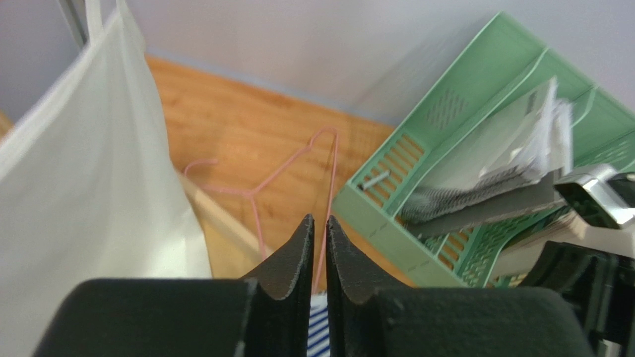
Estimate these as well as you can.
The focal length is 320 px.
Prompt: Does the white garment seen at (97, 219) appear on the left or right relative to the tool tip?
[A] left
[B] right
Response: [A] left

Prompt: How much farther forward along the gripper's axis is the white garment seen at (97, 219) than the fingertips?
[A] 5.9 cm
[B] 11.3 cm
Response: [A] 5.9 cm

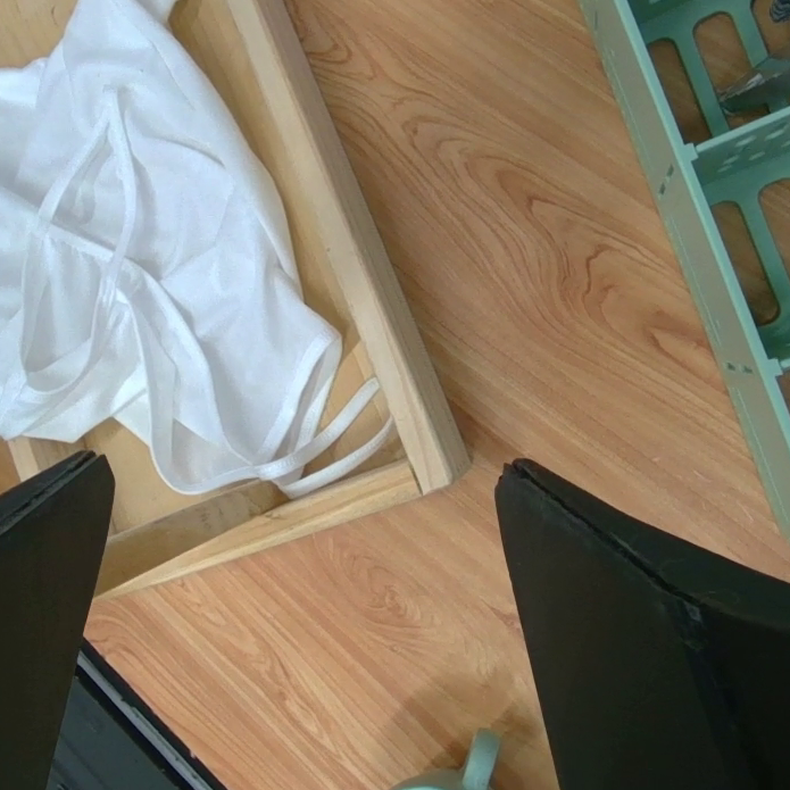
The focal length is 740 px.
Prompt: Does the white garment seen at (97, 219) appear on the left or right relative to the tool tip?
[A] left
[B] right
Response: [A] left

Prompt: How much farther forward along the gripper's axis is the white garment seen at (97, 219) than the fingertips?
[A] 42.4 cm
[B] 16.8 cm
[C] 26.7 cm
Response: [C] 26.7 cm

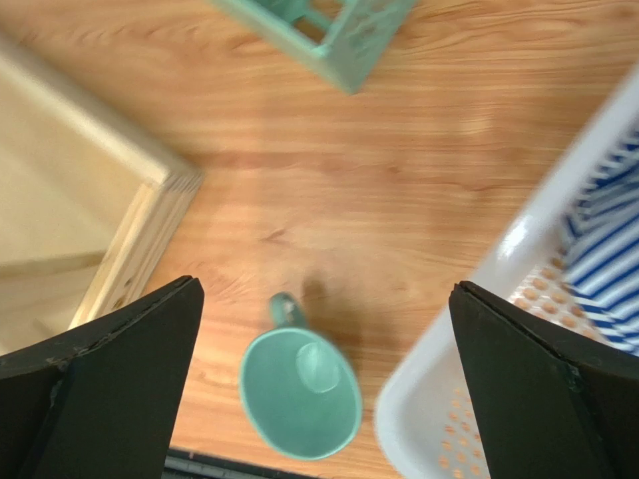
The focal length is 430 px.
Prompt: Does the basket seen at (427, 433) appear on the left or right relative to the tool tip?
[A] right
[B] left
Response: [A] right

